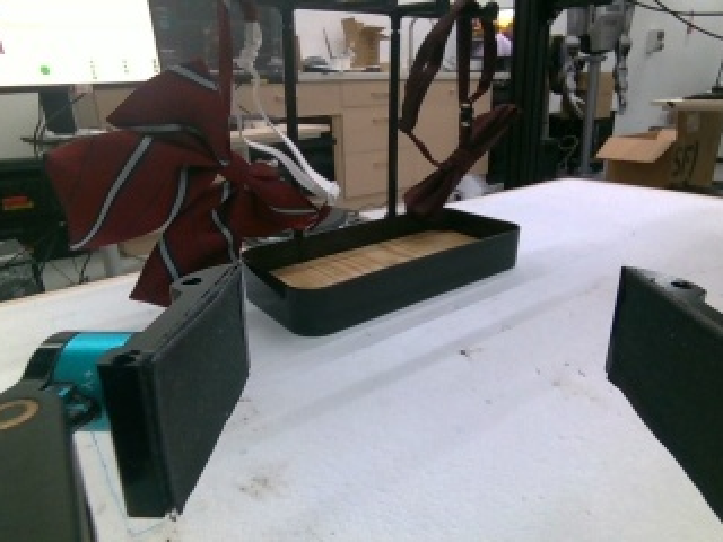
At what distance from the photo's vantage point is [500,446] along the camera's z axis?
0.637ft

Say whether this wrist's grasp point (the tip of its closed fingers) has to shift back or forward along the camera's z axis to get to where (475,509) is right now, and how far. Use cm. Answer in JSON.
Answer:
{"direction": "forward", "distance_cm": 5.3}

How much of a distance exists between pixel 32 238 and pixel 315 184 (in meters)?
2.694

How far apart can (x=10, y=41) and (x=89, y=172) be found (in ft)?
4.931

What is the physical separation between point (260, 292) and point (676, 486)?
0.240m

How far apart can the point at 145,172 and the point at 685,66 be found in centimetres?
523.7

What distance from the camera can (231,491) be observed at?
0.590ft

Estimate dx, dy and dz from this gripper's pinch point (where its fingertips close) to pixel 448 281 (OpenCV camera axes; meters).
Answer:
(0.046, 0.000, 0.225)

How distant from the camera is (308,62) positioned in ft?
10.022

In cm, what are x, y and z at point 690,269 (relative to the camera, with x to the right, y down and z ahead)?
(25.0, -0.1, 36.1)

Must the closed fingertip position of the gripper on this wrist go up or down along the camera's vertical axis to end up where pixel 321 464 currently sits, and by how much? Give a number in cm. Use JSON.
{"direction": "down", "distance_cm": 6.7}

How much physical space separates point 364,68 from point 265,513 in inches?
130.89

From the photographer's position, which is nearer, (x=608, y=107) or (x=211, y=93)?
(x=211, y=93)

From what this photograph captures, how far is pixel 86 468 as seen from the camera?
0.194 m

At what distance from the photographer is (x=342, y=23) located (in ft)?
10.604

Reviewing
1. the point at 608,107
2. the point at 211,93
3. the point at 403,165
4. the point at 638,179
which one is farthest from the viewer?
the point at 608,107

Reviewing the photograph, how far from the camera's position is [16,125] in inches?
107.11

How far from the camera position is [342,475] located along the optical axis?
0.184m

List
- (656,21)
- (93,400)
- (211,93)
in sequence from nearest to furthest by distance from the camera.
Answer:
(93,400)
(211,93)
(656,21)

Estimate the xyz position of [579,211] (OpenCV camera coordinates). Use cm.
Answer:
(24.1, -6.6, 53.2)

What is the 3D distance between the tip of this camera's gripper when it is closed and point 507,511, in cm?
9.8

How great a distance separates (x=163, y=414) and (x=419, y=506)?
0.413 ft

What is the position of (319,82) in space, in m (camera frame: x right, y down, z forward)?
(-0.238, -1.084, 2.826)

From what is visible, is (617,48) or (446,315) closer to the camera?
(446,315)

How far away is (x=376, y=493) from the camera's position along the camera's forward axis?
0.176 meters

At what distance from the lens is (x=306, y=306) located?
0.279 meters

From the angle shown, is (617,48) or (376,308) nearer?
(376,308)
